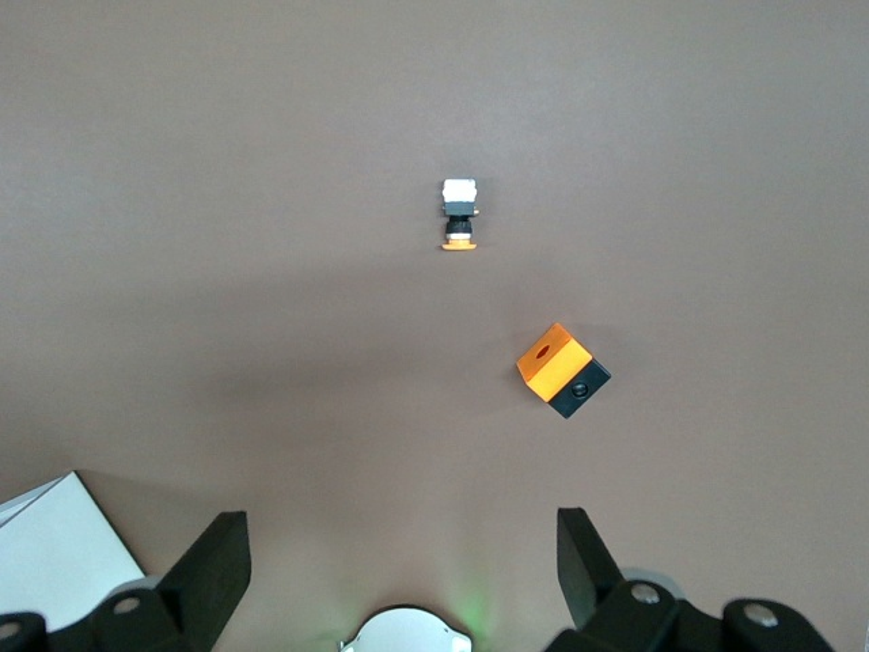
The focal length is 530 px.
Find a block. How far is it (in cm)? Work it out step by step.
Location: (557, 367)
Edges: (535, 345), (589, 399)
Apparent size = √((589 - 535)² + (399 - 345)²) = 76 px
True size ≈ 8.6 cm
Depth = focal length × true size / apparent size = 530 × 8.6 / 76 = 60.0 cm
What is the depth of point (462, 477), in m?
0.68
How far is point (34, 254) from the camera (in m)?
0.60
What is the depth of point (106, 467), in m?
0.68
